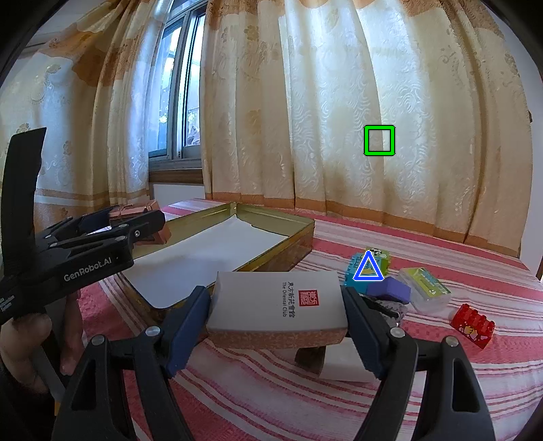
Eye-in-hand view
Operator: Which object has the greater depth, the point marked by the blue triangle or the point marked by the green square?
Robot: point marked by the green square
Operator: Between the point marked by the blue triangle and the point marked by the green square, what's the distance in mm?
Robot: 340
